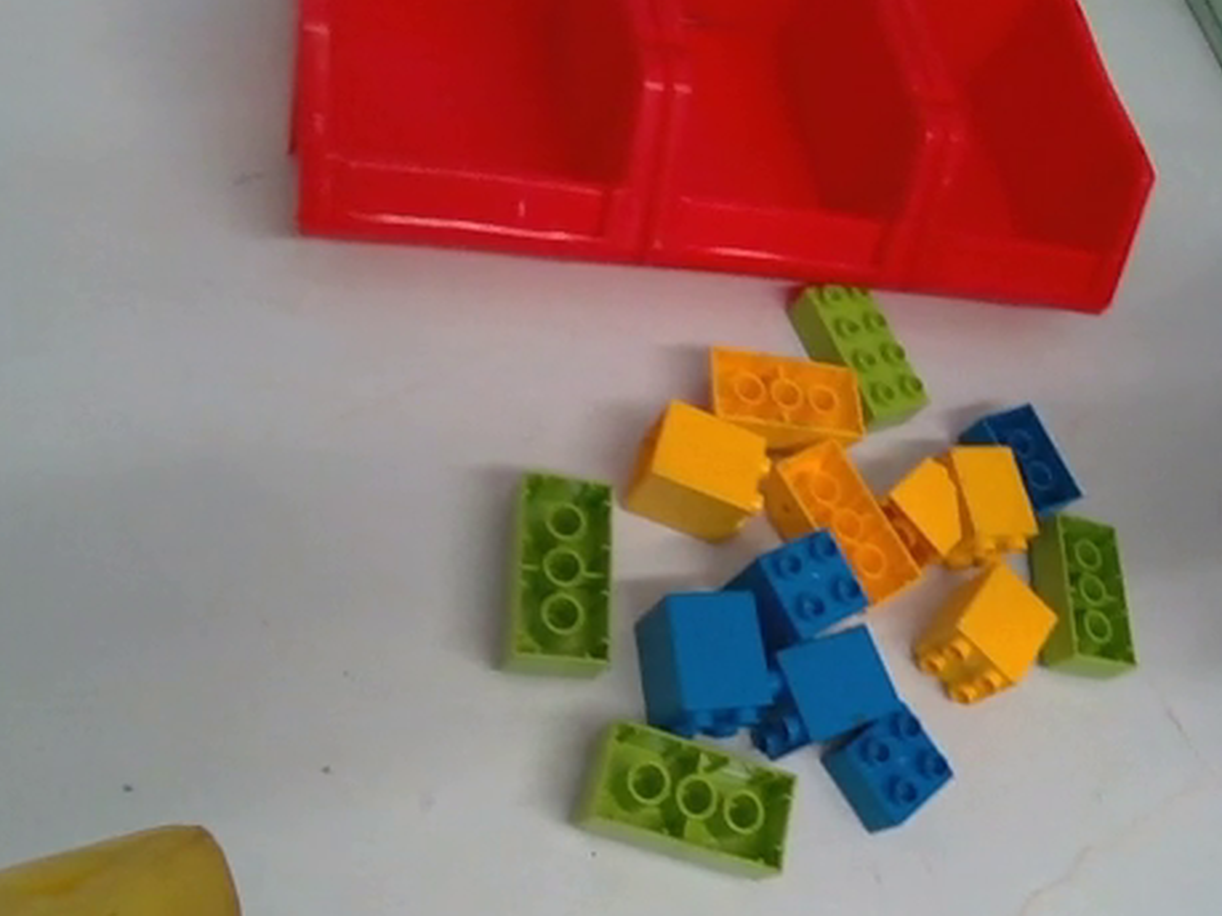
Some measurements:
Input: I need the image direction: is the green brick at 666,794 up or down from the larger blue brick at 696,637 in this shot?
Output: down
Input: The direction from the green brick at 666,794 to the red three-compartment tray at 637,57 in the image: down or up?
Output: up
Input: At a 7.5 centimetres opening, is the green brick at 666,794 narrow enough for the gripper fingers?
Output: yes
